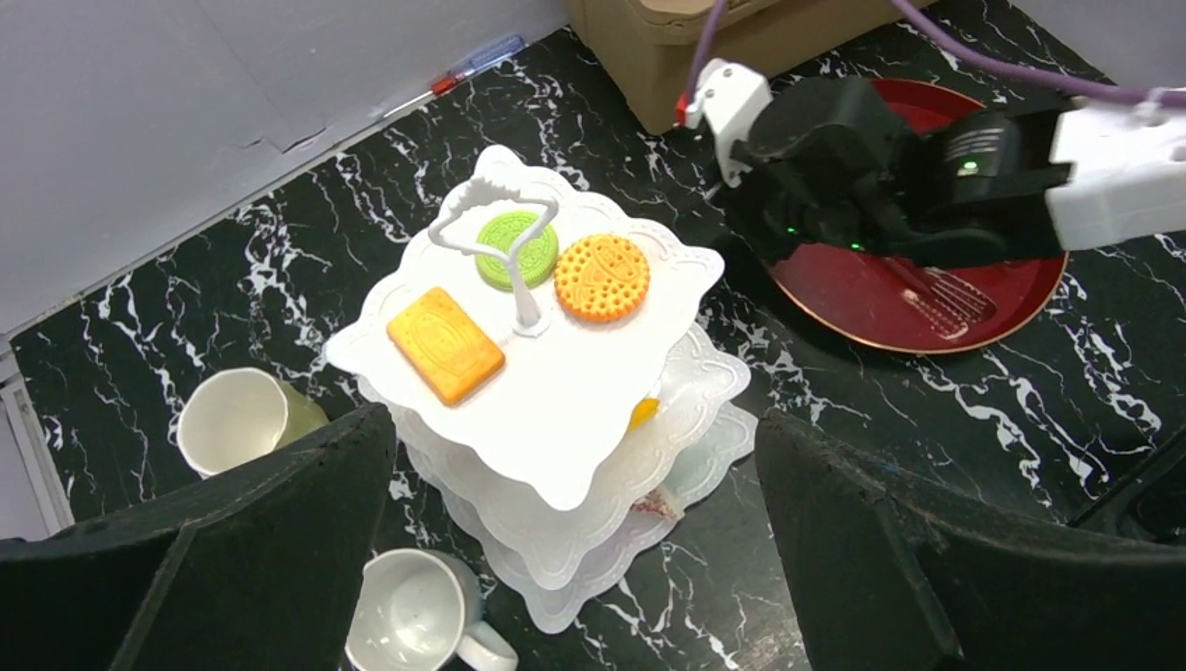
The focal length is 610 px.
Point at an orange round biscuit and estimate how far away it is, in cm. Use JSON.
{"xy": [603, 269], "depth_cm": 30.1}
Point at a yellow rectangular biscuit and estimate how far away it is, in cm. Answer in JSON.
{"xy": [446, 345], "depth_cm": 29.3}
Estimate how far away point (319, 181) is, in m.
0.65
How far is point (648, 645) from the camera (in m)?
0.48
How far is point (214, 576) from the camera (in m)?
0.08
